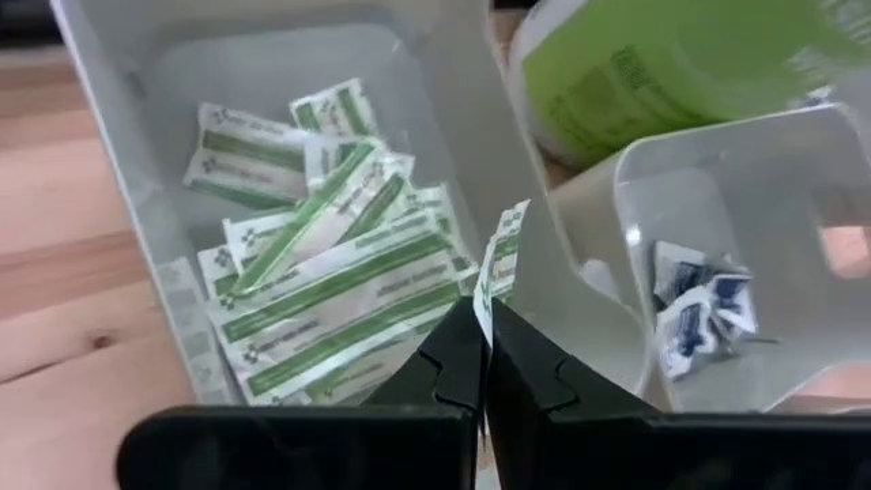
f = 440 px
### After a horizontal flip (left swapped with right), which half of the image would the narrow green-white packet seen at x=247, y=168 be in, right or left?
Right.

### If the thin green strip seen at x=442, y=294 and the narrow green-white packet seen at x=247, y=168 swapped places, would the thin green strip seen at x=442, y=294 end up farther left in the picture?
Yes.

